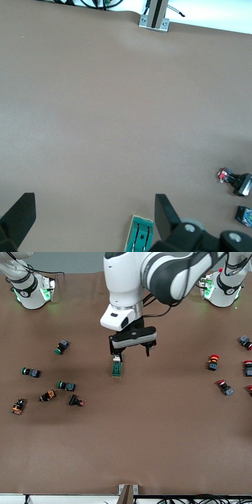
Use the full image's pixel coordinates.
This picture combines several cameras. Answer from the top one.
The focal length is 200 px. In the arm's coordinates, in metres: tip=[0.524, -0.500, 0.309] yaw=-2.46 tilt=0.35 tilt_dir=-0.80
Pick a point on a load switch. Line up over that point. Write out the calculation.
Load switch: at (141, 237)
Spot straight below the gripper: (108, 190)
Error right in the image ≈ 0.066 m
Error up in the image ≈ -0.090 m
Image right, in the arm's axes = (cos(yaw), sin(yaw)) = (cos(-2.46), sin(-2.46)) = (-0.777, -0.630)
Image up, in the arm's axes = (-sin(yaw), cos(yaw)) = (0.630, -0.777)
Move = error right × image right + error up × image up = 0.066 × (-0.777, -0.630) + (-0.090) × (0.630, -0.777) = (-0.108, 0.028) m
Target = tip + move = (0.524, -0.500) + (-0.108, 0.028) = (0.416, -0.472) m
Length of the move = √((-0.108)² + 0.028²) = 0.112 m
Lined up before moving (within 0.02 m)? 0.112 ≥ 0.02, so no
